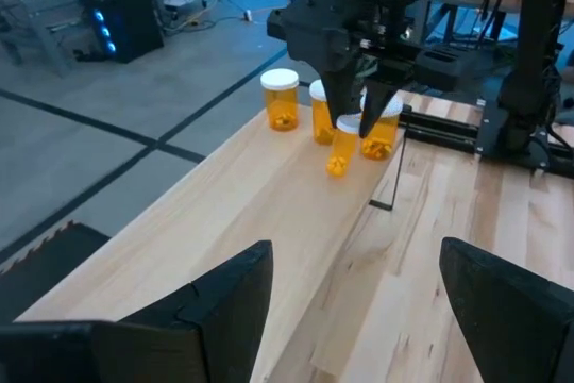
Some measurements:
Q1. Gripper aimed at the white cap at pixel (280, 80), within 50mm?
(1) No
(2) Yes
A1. 1

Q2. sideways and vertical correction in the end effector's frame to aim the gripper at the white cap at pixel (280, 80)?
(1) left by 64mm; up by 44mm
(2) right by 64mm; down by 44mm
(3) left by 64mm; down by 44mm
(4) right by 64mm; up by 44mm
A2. 1

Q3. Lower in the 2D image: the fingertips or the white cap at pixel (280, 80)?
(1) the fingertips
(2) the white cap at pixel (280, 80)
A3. 1

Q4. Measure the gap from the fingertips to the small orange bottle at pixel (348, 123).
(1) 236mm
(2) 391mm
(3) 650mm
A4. 1

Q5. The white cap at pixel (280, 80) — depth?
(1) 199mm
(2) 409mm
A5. 2

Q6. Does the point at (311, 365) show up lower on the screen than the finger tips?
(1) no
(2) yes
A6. 2

